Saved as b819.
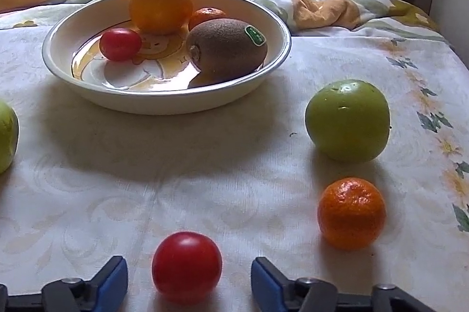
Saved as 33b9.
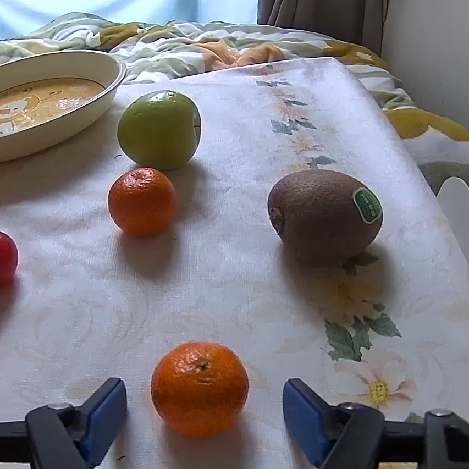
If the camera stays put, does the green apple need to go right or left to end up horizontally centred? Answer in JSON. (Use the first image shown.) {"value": "left"}
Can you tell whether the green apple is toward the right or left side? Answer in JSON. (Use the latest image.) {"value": "left"}
